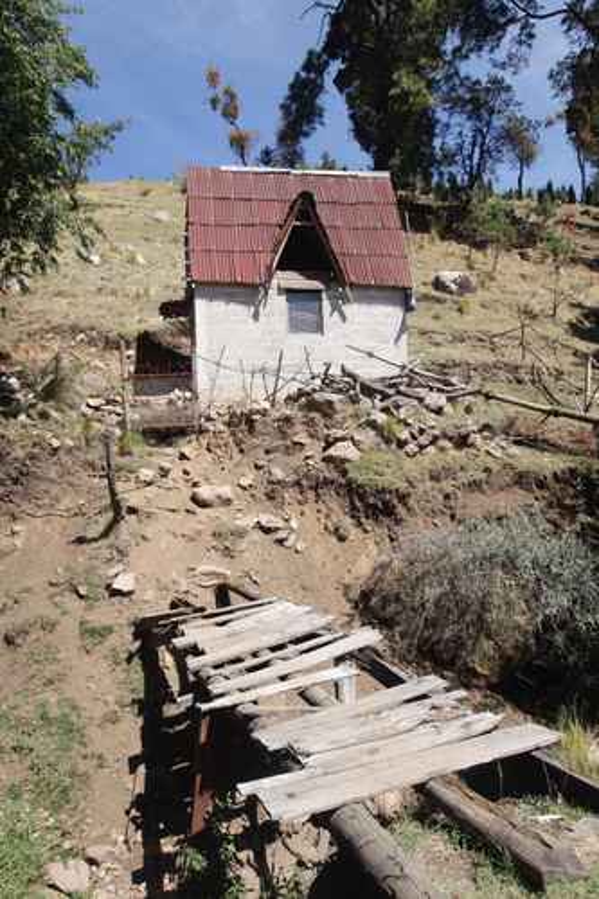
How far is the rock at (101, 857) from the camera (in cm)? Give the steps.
Endpoints: (84, 855), (114, 855)
Physical span ≈ 31.5 cm
Span in the image = 114 - 84 = 30 px
Focal length ≈ 700 px
Depth = focal length × physical span / span in the image = 700 × 31.5 / 30 = 735.0 cm
